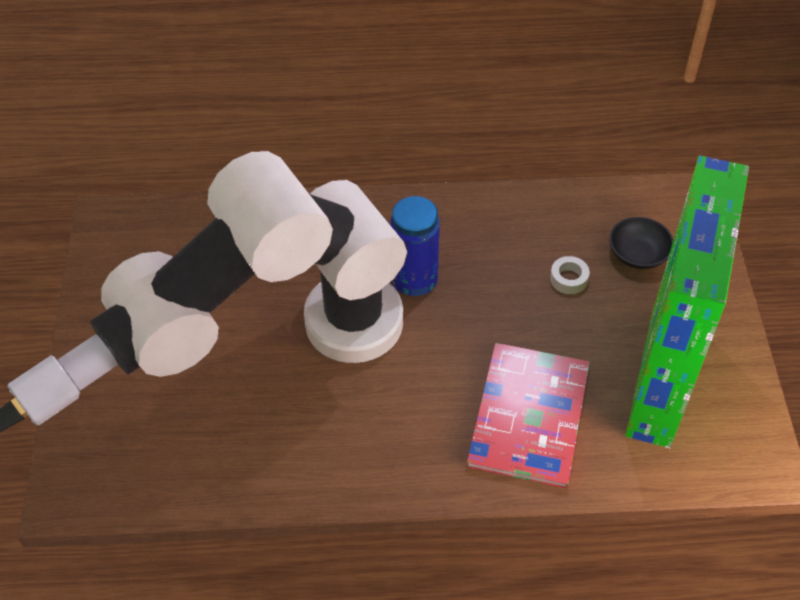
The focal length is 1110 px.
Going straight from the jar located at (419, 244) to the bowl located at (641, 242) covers 0.35 metres.
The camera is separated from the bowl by 1.57 metres.
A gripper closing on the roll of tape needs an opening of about 0.05 metres.
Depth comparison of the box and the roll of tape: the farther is the roll of tape.
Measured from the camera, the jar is 1.43 metres away.
